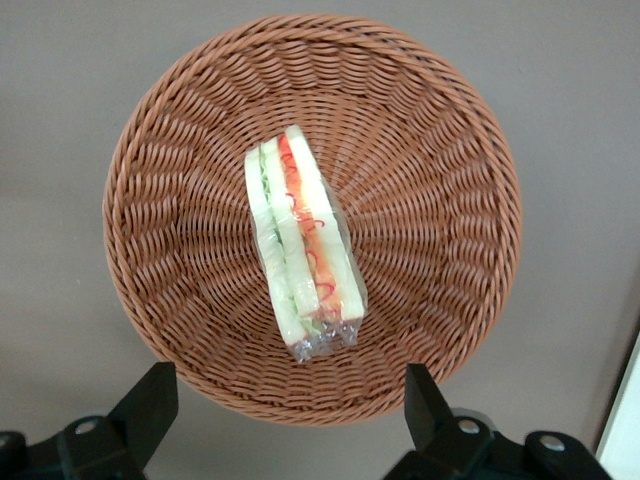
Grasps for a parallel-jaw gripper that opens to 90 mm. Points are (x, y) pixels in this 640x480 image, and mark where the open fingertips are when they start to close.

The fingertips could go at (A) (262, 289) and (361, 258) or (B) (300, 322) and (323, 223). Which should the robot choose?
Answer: A

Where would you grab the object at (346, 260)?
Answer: [[238, 277], [374, 237]]

